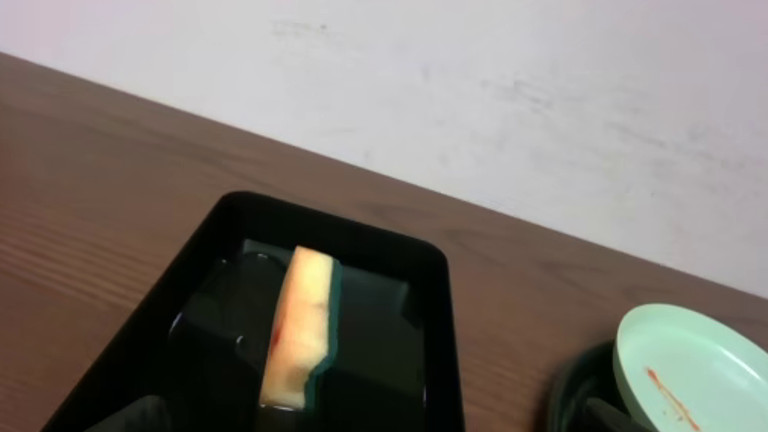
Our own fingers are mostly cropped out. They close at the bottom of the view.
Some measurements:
The separation between the fingertips and the small tray at pixel (174, 353) measures 23.8 centimeters.
